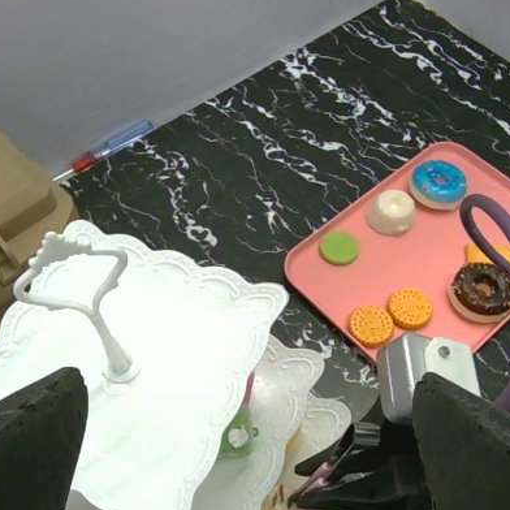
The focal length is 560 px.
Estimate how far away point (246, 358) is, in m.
0.304
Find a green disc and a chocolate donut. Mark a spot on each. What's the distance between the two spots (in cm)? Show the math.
Green disc: at (337, 243), depth ≈ 65.2 cm
Chocolate donut: at (483, 289), depth ≈ 60.1 cm
Gap in the image plane ≈ 15.9 cm
Depth gap = 65.2 - 60.1 = 5.1 cm
Total distance = √(gap in the image plane² + depth gap²) = √(15.9² + 5.1²) = 16.7 cm
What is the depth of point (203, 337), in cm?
31.9
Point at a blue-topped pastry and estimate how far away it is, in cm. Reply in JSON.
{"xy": [437, 185], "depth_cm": 67.0}
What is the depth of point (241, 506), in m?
0.387
